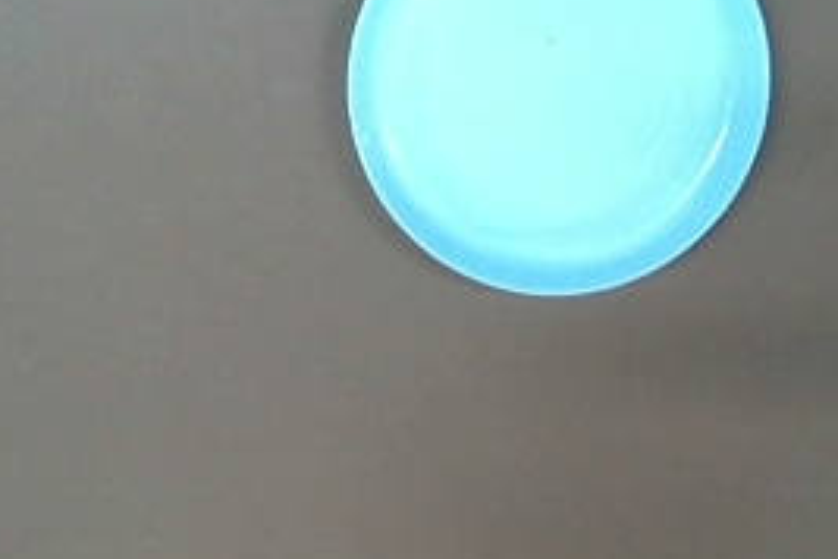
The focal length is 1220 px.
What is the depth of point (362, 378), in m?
0.60
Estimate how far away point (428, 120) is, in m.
0.56
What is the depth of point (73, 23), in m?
0.56
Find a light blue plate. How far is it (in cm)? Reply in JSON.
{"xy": [560, 61], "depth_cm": 54.6}
